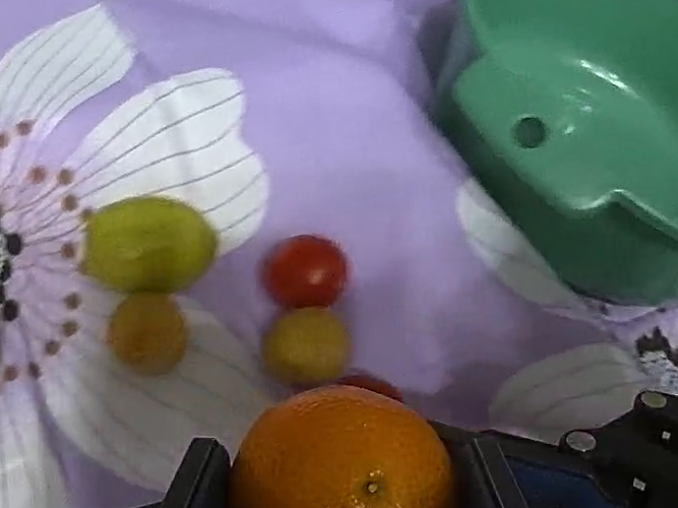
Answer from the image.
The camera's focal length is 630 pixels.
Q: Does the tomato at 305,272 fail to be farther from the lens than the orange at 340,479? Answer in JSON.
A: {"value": "no"}
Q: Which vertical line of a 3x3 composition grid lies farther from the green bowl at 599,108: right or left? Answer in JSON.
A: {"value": "left"}
